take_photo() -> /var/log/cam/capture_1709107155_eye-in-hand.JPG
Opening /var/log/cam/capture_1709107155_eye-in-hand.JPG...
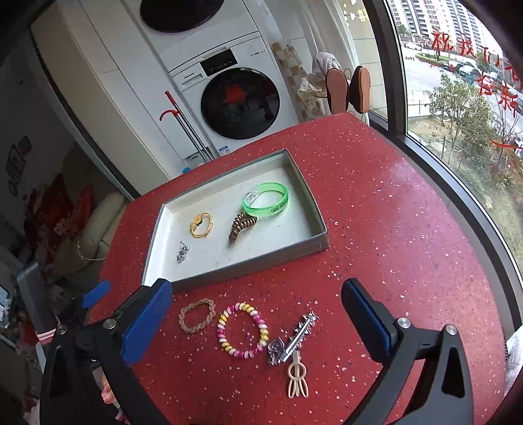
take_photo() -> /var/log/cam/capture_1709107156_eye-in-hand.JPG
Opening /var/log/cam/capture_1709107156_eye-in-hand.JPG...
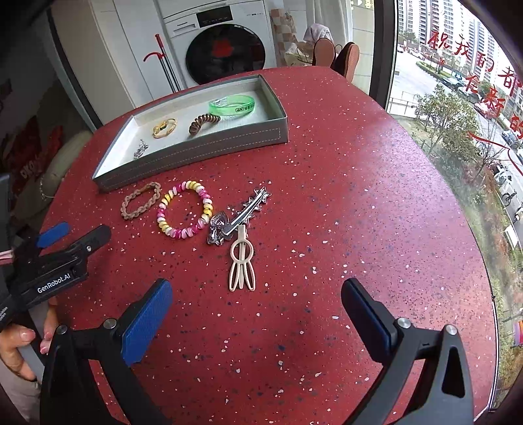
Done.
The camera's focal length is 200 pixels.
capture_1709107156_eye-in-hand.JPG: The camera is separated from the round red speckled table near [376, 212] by 7 inches.
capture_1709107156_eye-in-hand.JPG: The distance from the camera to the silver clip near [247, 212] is 7 inches.
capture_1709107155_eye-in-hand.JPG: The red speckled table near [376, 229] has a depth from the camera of 9 inches.
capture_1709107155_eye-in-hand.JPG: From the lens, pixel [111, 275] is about 16 inches away.
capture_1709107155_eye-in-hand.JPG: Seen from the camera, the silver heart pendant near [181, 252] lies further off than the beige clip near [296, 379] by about 7 inches.
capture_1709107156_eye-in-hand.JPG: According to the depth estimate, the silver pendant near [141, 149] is 11 inches from the camera.
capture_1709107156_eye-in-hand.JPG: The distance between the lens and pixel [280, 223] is 7 inches.
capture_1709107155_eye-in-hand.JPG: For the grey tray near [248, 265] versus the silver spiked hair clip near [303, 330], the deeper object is the grey tray.
